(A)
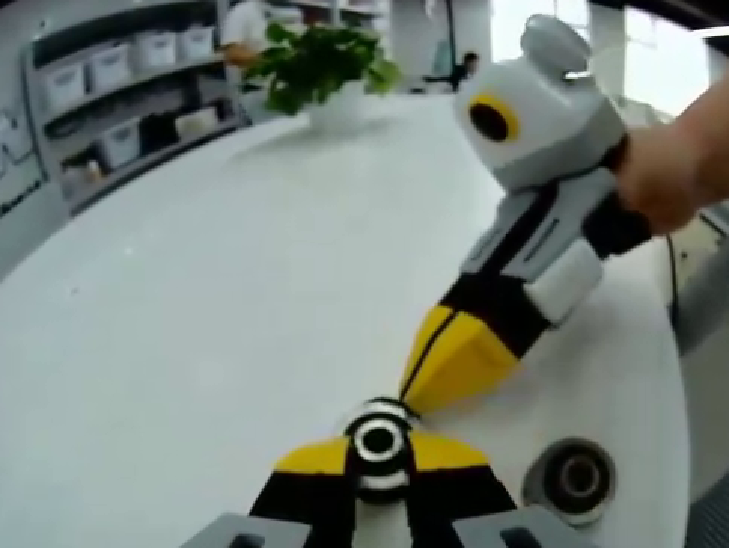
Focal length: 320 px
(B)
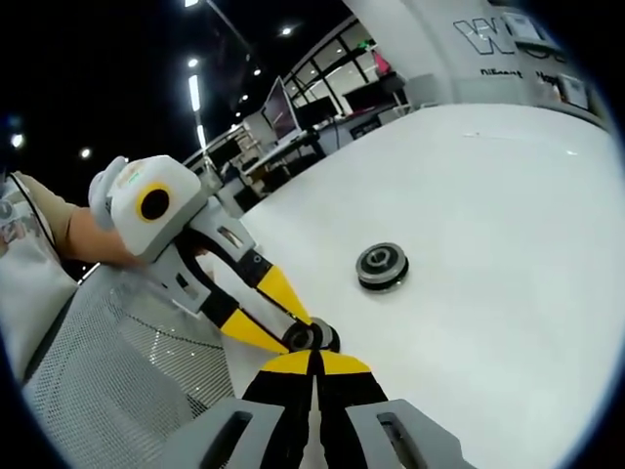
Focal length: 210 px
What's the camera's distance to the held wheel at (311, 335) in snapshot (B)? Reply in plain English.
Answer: The z-distance from the camera to the held wheel at (311, 335) in snapshot (B) is 0.134 m.
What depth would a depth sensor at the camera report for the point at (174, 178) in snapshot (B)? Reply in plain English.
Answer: In camera coordinates, the point at (174, 178) in snapshot (B) has a depth of 0.111 m.
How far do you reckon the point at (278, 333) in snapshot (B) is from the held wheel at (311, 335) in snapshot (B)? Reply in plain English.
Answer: The actual distance between the point at (278, 333) in snapshot (B) and the held wheel at (311, 335) in snapshot (B) is close to 0.054 m.
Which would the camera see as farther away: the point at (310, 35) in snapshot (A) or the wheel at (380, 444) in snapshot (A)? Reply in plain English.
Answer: Comparing how far the point at (310, 35) in snapshot (A) and the wheel at (380, 444) in snapshot (A) are from the camera, the farther is the point at (310, 35) in snapshot (A).
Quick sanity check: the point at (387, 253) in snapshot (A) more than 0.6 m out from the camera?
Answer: No.
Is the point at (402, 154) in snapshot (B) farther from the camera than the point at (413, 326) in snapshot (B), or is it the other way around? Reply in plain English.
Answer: As for the point at (402, 154) in snapshot (B) and the point at (413, 326) in snapshot (B), the farther away is the point at (402, 154) in snapshot (B).
